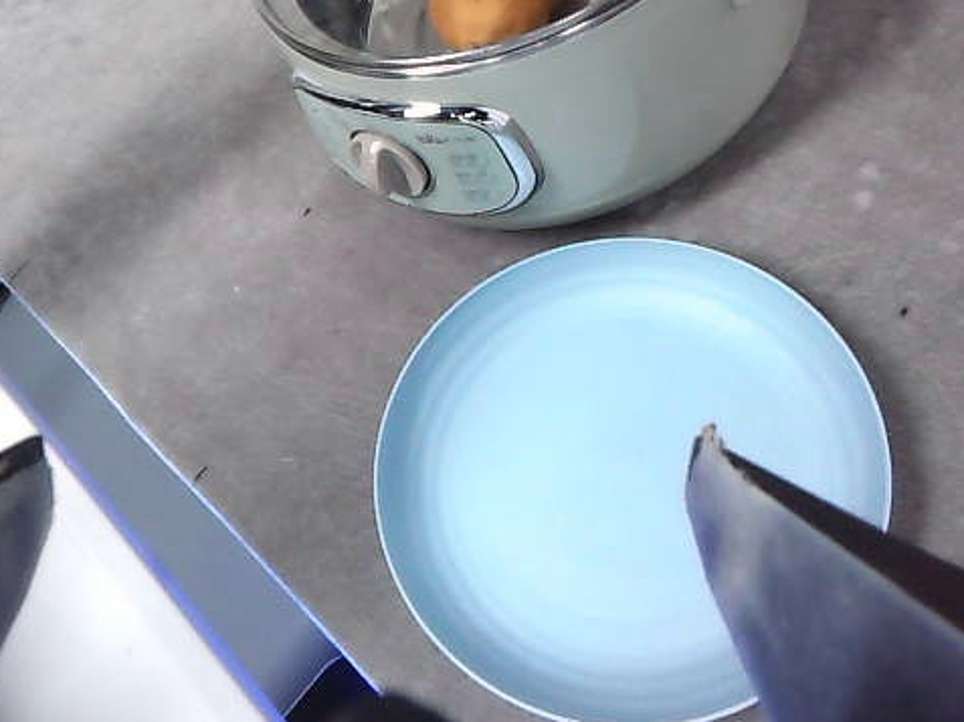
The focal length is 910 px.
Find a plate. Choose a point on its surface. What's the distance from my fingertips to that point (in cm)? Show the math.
Where the fingertips would meet: pixel (373, 460), depth ≈ 13.4 cm
Plate: pixel (544, 413), depth ≈ 40.5 cm
Forward = object depth - fingertip depth = 40.5 - 13.4 = 27.1 cm
Right of the fingertips ≈ 7.6 cm
Down from the fingertips ≈ 3.1 cm
Distance = √(forward² + right² + down²) = √(27.1² + 7.6² + 3.1²) = 28.3 cm
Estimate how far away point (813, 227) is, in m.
0.400
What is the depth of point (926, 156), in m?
0.394
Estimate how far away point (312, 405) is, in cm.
46.3
